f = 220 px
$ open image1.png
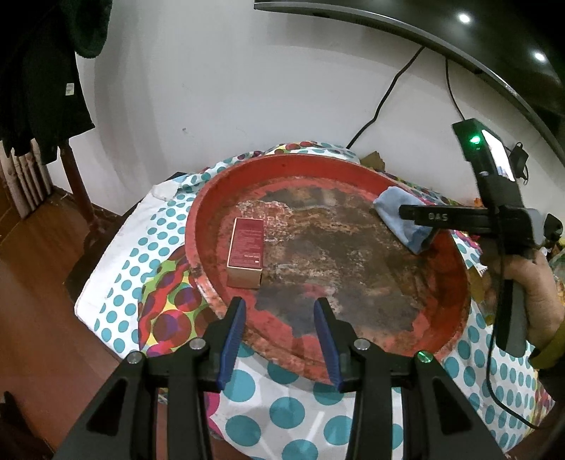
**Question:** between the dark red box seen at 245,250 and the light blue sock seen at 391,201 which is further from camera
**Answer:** I'd go with the light blue sock.

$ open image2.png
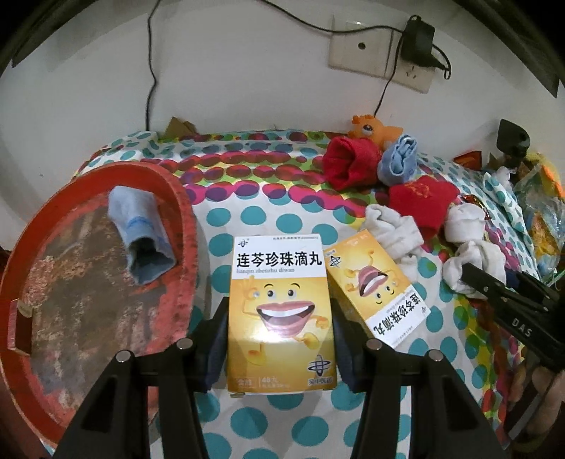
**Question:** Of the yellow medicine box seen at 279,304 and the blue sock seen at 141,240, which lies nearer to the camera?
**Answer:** The yellow medicine box sits closer.

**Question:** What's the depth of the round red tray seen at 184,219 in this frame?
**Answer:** The camera is 15.0 centimetres from the round red tray seen at 184,219.

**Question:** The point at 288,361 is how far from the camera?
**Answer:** Approximately 8.9 centimetres.

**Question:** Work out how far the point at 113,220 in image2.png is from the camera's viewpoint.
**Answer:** Maybe 17.3 centimetres.

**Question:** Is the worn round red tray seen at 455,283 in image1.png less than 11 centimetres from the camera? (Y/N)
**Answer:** N

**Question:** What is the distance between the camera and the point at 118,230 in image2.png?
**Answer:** The point at 118,230 in image2.png sits about 18.9 centimetres away.

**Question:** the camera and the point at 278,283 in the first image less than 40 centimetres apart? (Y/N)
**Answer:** Y

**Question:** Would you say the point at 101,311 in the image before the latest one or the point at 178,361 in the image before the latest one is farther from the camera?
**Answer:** The farther one is the point at 101,311 in the image before the latest one.

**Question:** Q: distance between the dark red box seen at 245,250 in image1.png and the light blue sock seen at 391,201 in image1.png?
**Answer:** ~21.0 centimetres

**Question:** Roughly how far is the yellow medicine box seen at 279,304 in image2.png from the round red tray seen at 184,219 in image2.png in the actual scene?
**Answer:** Approximately 9.8 centimetres.

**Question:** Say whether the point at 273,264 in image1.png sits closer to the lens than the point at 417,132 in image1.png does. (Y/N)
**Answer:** Y

